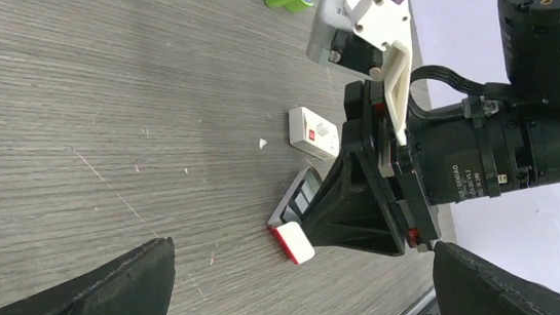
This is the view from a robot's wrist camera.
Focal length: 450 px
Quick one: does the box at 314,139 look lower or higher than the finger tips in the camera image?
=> higher
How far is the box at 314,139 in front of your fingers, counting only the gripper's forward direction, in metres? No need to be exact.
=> ~0.19 metres
